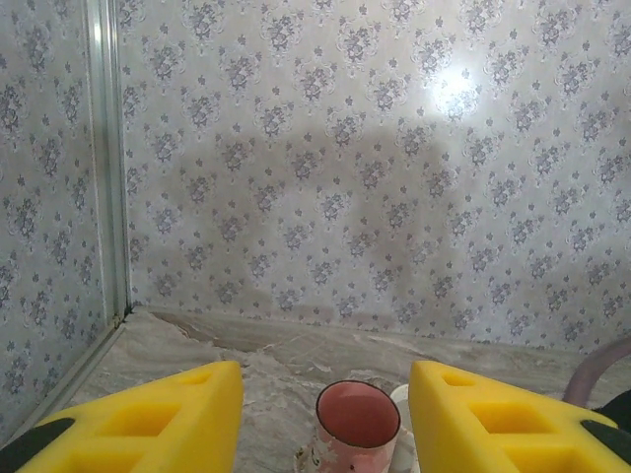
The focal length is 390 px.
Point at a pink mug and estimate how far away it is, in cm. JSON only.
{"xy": [358, 424], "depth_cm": 42.7}
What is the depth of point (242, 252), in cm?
70.3
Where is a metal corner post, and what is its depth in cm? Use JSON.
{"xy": [105, 120], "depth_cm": 59.1}
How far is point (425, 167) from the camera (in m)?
0.651
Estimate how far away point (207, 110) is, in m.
0.615
